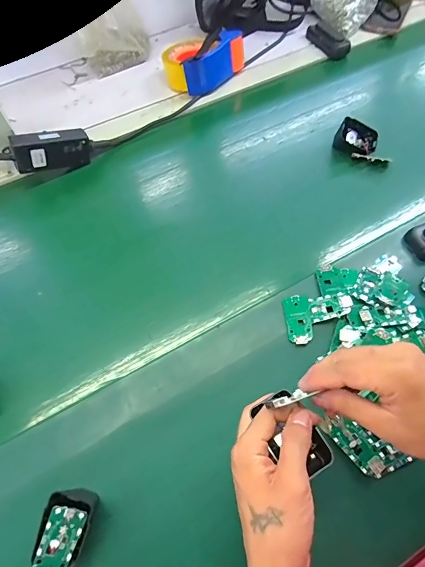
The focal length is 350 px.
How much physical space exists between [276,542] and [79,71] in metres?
0.86

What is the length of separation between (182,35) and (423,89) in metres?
0.82

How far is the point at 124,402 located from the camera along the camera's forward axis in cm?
39.9

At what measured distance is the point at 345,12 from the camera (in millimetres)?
744

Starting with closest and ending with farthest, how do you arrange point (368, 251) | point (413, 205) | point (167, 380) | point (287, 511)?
point (287, 511)
point (167, 380)
point (368, 251)
point (413, 205)

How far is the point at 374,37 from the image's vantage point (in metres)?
0.76

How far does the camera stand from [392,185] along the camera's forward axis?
1.31 m

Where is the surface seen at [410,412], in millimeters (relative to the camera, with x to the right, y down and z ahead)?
(140, 91, 244)

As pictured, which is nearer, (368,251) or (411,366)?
(411,366)

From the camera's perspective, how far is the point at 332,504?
0.36m

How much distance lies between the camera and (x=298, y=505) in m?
0.24

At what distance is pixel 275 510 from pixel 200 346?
206mm

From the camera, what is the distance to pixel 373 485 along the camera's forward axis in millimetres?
361

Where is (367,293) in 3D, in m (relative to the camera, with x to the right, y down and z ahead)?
(0.197, 0.013, 0.440)

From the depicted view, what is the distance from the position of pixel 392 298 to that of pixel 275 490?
0.947ft

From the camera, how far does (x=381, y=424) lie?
0.851ft

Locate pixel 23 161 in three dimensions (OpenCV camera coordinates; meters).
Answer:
(-0.293, -0.188, 0.535)

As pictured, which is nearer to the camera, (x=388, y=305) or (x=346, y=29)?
(x=388, y=305)

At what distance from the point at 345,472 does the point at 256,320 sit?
19.1cm

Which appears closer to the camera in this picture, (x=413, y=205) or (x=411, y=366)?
(x=411, y=366)

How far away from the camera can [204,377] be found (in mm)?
412

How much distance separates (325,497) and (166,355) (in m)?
0.23

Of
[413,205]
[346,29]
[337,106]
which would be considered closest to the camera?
[413,205]
